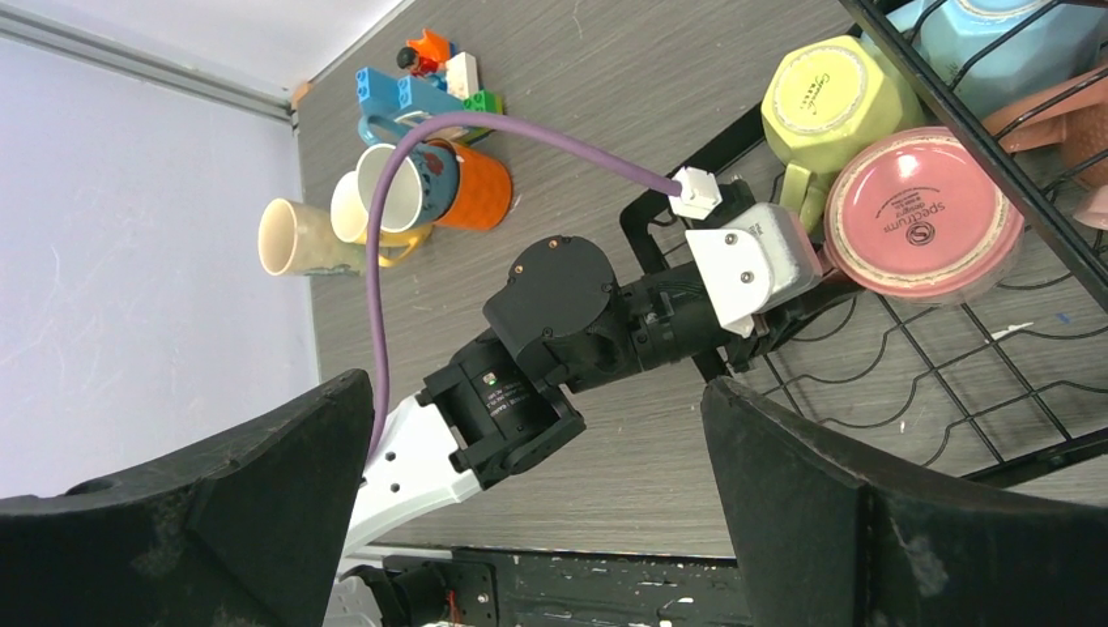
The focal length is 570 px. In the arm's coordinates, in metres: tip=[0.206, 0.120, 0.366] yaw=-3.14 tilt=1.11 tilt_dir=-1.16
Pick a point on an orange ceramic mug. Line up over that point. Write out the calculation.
Orange ceramic mug: pixel (1072, 124)
Spot straight below the gripper: (829, 374)
Error right in the picture ~ 0.134 m
Error up in the picture ~ 0.132 m
Picture right, in the arm's axes = (cos(yaw), sin(yaw)) = (cos(-3.14), sin(-3.14)) = (-1.000, -0.002)
Picture up, in the arm's axes = (-sin(yaw), cos(yaw)) = (0.002, -1.000)
Move = error right * picture right + error up * picture up = 0.134 * (-1.000, -0.002) + 0.132 * (0.002, -1.000) = (-0.134, -0.132) m
New position = tip + move = (0.206, 0.120) + (-0.134, -0.132) = (0.072, -0.012) m
Length of the move = sqrt((-0.134)**2 + (-0.132)**2) = 0.188 m
Lined up before the move (within 0.02 m)? 0.188 >= 0.02, so no
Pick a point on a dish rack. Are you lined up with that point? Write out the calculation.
Dish rack: pixel (967, 388)
Spot straight below the gripper: (829, 374)
Error right in the picture ~ 0.082 m
Error up in the picture ~ -0.009 m
Picture right, in the arm's axes = (cos(yaw), sin(yaw)) = (cos(-3.14), sin(-3.14)) = (-1.000, -0.002)
Picture up, in the arm's axes = (-sin(yaw), cos(yaw)) = (0.002, -1.000)
Move = error right * picture right + error up * picture up = 0.082 * (-1.000, -0.002) + (-0.009) * (0.002, -1.000) = (-0.082, 0.009) m
New position = tip + move = (0.206, 0.120) + (-0.082, 0.009) = (0.124, 0.129) m
Length of the move = sqrt((-0.082)**2 + 0.009**2) = 0.082 m
Lined up (within 0.02 m)? 0.082 >= 0.02, so no
